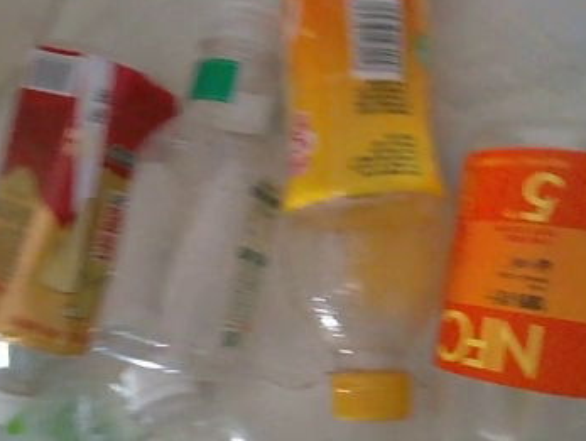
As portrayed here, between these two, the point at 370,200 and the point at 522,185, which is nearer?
the point at 522,185

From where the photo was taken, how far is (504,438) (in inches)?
8.70

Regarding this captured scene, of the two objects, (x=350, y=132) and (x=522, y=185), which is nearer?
(x=522, y=185)

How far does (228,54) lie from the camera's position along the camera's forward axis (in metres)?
0.29

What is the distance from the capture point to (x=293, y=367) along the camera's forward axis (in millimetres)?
297

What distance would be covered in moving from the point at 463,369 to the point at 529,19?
0.16 metres

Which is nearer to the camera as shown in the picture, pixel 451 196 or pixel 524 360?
pixel 524 360

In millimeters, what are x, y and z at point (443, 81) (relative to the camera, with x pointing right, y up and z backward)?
(64, 59, -299)

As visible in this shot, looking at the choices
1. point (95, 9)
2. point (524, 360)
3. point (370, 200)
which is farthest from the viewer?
point (95, 9)

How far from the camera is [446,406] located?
0.24 m

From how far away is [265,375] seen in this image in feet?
0.99

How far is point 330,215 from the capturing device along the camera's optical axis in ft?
0.81

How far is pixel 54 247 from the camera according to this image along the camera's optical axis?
0.29m

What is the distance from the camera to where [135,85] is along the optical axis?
303 millimetres

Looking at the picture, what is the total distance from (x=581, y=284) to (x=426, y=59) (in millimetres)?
108

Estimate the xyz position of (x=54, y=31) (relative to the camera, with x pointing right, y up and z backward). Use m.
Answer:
(-0.143, 0.113, -0.397)

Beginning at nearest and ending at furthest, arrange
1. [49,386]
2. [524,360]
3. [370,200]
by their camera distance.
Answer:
[524,360] < [370,200] < [49,386]

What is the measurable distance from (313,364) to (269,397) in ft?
0.09

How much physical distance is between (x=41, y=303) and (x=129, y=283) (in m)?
0.05

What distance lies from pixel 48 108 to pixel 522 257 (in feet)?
0.69

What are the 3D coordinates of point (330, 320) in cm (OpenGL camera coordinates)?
(1.4, -3.8, -25.3)

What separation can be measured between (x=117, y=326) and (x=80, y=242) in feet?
0.17

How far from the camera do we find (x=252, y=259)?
280mm
